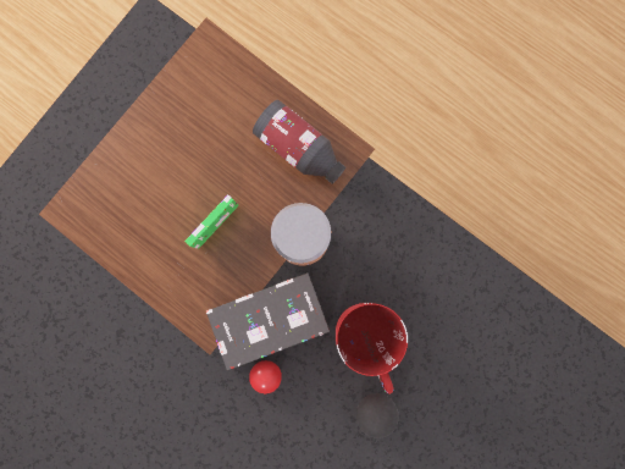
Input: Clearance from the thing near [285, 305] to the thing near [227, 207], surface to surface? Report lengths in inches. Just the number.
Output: 3.4
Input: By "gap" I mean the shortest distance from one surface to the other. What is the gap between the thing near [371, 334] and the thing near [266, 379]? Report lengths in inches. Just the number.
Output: 3.4
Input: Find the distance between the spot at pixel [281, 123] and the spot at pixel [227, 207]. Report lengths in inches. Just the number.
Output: 5.2
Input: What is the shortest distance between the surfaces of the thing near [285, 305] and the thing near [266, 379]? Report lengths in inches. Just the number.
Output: 0.3
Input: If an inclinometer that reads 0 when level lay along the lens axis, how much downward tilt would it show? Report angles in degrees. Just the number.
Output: 85
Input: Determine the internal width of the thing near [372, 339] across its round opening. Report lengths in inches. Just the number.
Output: 3.3
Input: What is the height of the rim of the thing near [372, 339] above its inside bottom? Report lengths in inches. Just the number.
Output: 4.1
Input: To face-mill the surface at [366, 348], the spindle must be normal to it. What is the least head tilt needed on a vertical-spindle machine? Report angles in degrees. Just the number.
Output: 0
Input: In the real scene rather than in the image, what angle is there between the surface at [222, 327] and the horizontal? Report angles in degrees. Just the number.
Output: 0
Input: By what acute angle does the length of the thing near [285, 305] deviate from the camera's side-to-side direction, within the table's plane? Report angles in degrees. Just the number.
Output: 21
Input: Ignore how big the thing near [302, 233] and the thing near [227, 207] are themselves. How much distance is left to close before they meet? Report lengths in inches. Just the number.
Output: 2.6
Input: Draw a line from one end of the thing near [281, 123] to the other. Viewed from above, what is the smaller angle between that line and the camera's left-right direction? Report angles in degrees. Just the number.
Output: 39
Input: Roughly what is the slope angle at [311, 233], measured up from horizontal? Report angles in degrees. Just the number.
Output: 0
